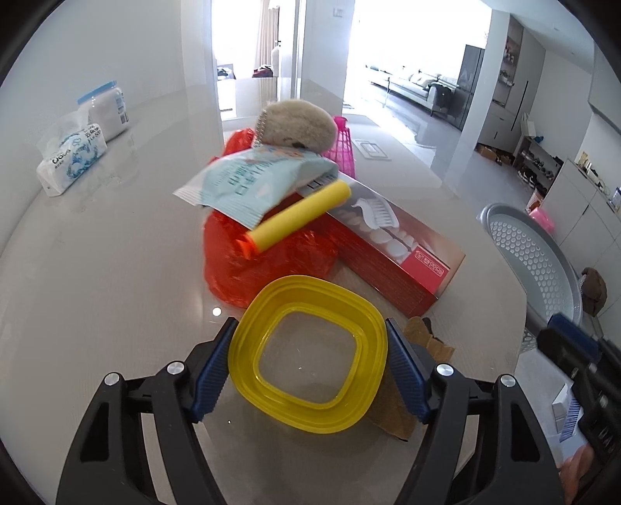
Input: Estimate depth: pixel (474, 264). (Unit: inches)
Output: Pixel (474, 264) sits about 7.7 in away.
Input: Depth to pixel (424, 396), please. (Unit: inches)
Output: About 2.6 in from the camera.
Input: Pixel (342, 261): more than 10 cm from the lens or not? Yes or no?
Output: yes
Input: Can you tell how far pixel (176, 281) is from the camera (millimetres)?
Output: Pixel (176, 281) sits about 164 mm away.
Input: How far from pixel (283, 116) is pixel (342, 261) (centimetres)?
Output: My estimate is 12.2 cm.
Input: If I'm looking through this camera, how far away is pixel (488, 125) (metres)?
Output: Maybe 2.262 m.
